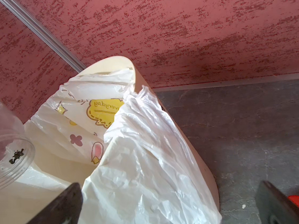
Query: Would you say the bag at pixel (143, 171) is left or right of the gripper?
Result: left
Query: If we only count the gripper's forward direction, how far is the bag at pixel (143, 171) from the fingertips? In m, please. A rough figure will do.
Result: 0.04 metres
